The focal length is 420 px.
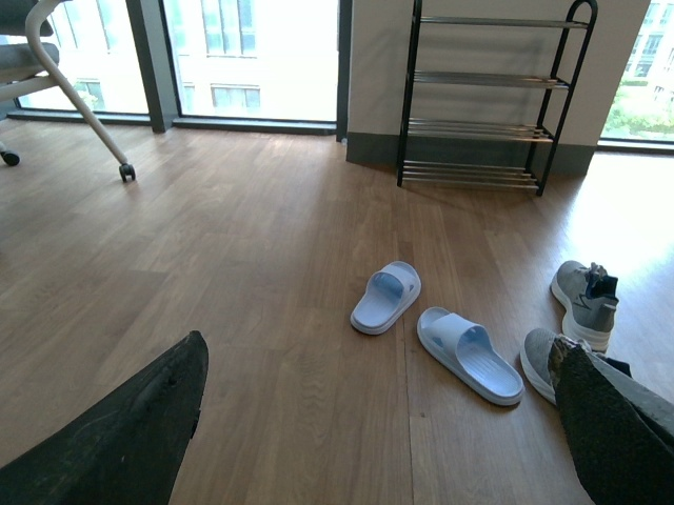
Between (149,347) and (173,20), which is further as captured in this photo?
(173,20)

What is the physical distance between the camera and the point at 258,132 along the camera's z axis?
6.464 ft

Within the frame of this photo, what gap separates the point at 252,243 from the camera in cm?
110.1

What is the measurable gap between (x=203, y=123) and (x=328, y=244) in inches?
50.76

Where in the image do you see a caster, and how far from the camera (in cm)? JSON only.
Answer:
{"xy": [127, 172], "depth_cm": 149.6}

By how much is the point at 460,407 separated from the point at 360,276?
15.01 inches

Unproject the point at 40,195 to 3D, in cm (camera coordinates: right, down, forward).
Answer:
(-98.1, -20.8, 137.8)

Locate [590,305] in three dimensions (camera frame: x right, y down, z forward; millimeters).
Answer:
(453, 86, 746)

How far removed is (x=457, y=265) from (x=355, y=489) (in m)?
0.59

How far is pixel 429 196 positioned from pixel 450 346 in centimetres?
72.7

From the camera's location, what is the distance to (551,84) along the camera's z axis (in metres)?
1.33

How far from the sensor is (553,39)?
1.32m

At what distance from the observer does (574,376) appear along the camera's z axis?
3.48 inches

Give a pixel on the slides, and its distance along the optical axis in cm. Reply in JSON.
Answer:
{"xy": [385, 297], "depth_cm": 85.4}

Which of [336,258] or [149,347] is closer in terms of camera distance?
[149,347]

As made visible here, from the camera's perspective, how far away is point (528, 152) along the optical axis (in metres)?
1.54

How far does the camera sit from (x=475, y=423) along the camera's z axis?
647mm

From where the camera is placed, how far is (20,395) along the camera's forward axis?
26.94 inches

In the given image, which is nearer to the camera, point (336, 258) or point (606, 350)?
point (606, 350)
